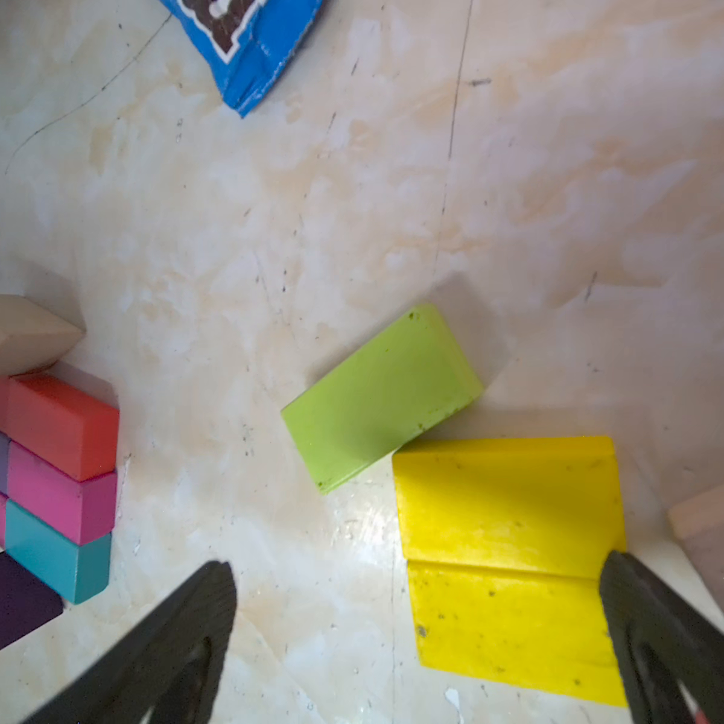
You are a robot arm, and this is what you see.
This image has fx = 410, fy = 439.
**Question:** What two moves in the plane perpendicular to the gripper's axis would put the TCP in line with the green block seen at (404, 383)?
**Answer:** 0.4 cm left, 2.6 cm up

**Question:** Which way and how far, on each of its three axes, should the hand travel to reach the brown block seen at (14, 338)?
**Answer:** 17.3 cm left, 1.4 cm up, 9.3 cm forward

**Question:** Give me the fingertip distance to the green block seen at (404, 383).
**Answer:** 4.8 cm

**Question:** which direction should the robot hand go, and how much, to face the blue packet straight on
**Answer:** 5.6 cm left, 11.4 cm up

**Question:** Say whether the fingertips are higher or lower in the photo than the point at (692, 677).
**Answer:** higher

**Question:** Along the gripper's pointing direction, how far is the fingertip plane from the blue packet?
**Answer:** 9.8 cm

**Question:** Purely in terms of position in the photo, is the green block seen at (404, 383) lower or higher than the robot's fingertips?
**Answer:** higher

